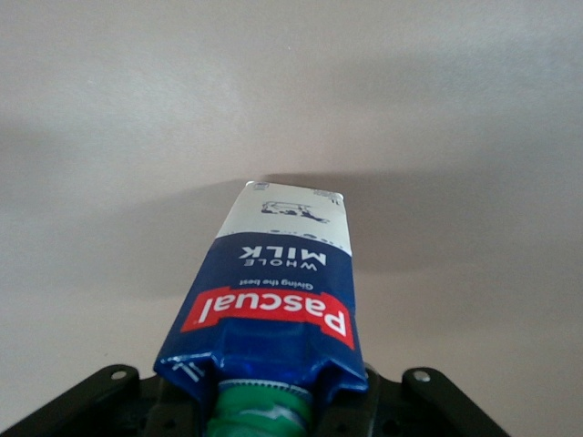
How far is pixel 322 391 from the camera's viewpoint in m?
0.10

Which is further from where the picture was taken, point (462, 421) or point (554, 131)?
point (554, 131)

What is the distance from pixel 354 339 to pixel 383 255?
21.0 centimetres

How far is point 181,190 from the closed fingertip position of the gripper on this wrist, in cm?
18.0

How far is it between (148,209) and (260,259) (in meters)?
0.20

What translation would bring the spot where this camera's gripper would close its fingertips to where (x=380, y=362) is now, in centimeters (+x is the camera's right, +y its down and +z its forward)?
(9.6, 7.8, 18.8)

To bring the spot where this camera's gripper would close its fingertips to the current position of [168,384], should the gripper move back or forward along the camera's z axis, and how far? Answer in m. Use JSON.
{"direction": "back", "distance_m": 0.062}

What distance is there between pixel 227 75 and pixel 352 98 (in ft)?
0.32

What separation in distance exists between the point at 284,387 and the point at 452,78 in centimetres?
25.7

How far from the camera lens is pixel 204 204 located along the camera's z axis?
11.81 inches

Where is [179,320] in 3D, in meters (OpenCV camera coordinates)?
(-0.037, 0.032, 0.114)

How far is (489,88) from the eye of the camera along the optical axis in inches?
10.43

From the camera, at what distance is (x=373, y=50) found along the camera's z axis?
0.26 metres

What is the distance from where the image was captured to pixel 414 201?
0.30 metres

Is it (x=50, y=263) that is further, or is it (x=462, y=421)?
(x=50, y=263)

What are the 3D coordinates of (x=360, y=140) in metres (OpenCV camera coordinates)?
(0.052, -0.065, 0.280)

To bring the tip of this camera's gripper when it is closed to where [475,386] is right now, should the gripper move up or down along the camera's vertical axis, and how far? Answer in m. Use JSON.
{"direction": "down", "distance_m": 0.107}

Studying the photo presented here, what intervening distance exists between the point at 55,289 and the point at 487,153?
1.320 feet

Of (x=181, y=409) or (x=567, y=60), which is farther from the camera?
(x=567, y=60)

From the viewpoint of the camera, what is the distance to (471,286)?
0.32 meters

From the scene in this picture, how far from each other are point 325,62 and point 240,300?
0.687ft

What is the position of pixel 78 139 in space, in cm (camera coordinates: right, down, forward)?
(-17.5, -6.7, 28.4)

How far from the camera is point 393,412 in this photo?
0.316 ft

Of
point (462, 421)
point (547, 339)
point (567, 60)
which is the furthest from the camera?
point (547, 339)

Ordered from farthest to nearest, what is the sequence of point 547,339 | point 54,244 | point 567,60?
point 547,339 > point 54,244 > point 567,60

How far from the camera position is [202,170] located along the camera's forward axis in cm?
29.0

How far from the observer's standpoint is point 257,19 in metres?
0.25
